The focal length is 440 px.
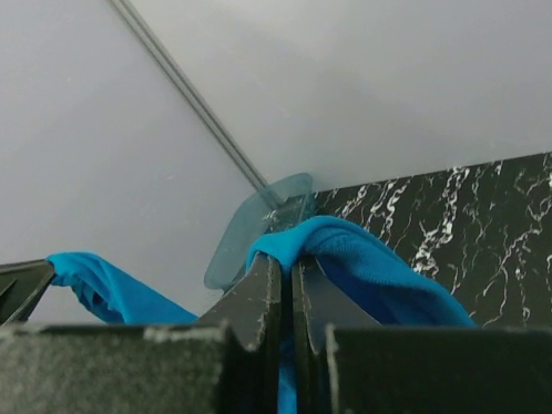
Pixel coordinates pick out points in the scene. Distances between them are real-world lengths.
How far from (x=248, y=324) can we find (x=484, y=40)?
2.456 ft

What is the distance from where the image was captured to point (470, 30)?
676 mm

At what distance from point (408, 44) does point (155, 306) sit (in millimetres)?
618

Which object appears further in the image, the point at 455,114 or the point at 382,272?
the point at 455,114

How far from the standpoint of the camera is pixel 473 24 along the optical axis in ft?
2.192

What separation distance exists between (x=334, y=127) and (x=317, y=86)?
0.108m

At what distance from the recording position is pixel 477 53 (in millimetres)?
698

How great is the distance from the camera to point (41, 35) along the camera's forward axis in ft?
2.897

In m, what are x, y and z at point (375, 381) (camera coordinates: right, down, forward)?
(0.007, 0.013, 0.032)

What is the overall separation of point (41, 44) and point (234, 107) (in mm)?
429

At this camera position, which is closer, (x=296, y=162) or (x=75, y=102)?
(x=75, y=102)

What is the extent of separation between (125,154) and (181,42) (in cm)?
28.8

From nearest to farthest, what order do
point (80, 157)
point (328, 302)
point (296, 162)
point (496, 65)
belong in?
1. point (328, 302)
2. point (496, 65)
3. point (80, 157)
4. point (296, 162)

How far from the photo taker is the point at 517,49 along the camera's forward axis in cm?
66.2

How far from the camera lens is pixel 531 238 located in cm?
64.8

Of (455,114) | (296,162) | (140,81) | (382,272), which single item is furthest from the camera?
(296,162)

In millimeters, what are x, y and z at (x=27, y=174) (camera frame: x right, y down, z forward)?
(-476, -63, 842)

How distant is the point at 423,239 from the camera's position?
789 millimetres

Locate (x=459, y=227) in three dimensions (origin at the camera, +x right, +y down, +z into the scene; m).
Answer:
(0.326, 0.036, 0.758)

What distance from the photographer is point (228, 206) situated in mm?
1165

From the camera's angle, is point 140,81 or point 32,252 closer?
point 32,252

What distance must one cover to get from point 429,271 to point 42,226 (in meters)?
0.724

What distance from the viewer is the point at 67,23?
3.018ft
